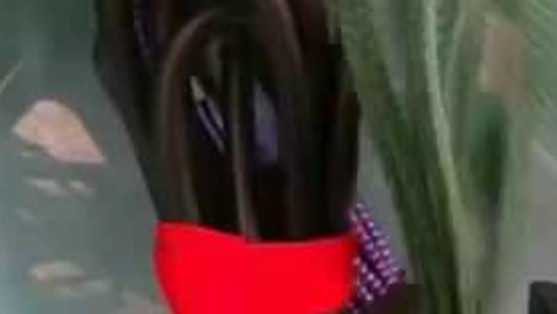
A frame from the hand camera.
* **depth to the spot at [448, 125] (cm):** 10.3
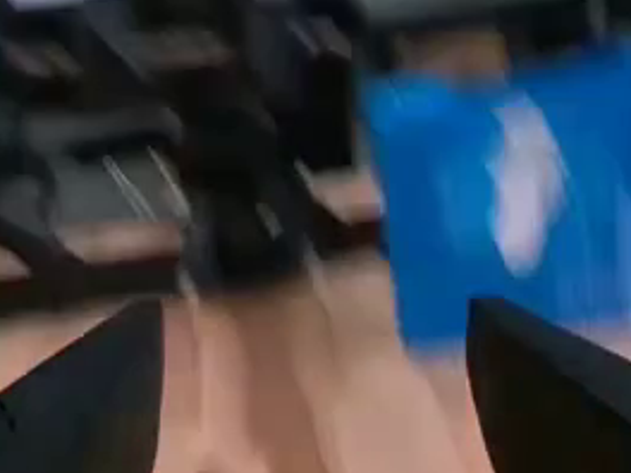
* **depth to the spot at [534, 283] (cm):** 51.4
